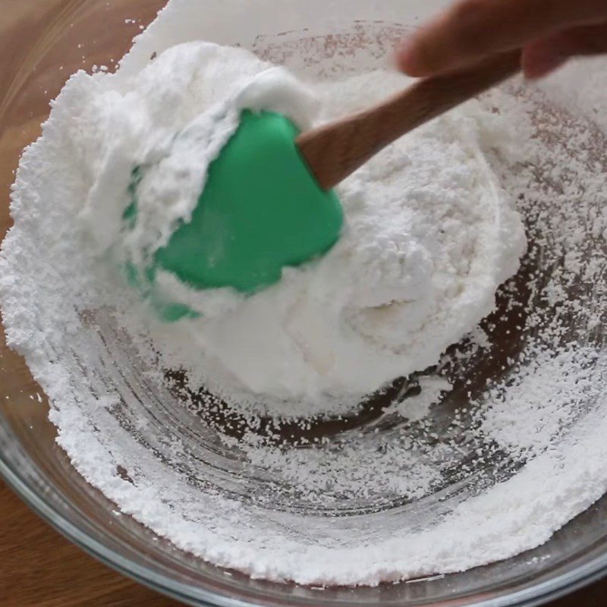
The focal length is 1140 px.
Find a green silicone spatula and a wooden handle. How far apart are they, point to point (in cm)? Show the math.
Green silicone spatula: pixel (297, 182), depth ≈ 41.0 cm
Wooden handle: pixel (396, 119), depth ≈ 39.7 cm
Gap in the image plane ≈ 4.0 cm
Depth gap = 41.0 - 39.7 = 1.3 cm
Total distance = sqrt(gap in the image plane^2 + depth gap^2) = sqrt(4.0^2 + 1.3^2) = 4.2 cm
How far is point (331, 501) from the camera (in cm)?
44.0
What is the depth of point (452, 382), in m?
0.472
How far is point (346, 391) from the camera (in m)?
0.459
